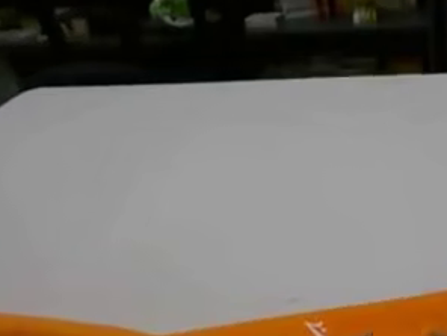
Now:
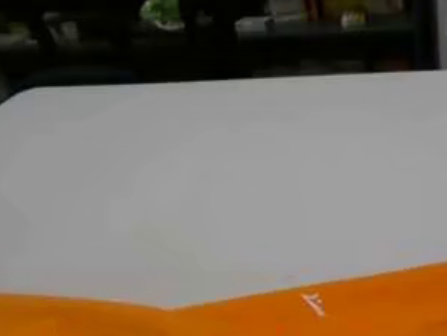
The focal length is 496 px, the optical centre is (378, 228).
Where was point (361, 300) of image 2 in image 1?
[369, 329]
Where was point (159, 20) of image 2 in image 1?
[168, 16]
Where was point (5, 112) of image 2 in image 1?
[6, 114]
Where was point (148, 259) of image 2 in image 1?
[145, 277]
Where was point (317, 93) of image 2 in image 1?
[326, 97]
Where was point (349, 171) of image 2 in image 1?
[358, 183]
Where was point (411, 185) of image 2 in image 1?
[424, 200]
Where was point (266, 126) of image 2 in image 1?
[272, 132]
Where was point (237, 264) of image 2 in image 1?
[238, 284]
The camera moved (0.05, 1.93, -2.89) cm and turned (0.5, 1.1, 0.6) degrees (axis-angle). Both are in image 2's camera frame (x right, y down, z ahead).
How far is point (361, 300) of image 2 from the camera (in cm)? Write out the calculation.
Match in image 1: (369, 329)
Lens distortion: small
Without the rotation = (369, 329) rotated by (-0.5, -1.1, -0.6) degrees = (361, 334)
Shift in y = 334 − 300 = 34 px
Pixels from centre = 334 − 228 = 106 px
Depth = (focal length × move down − pixels from centre × move ahead) ÷ shift = (496 × 1.93 − 106 × (-2.89)) ÷ 34 = (957.28 − (-306.34)) ÷ 34 = 1263.62 ÷ 34 = 37.2 cm
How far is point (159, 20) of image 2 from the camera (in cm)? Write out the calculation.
Match in image 1: (168, 16)
Lens distortion: small
Without the rotation = (168, 16) rotated by (-0.5, -1.1, -0.6) degrees = (155, 22)
Shift in x = 155 − 159 = -4 px, too small to triangulate
Depth by eye ≈ 185.7 cm
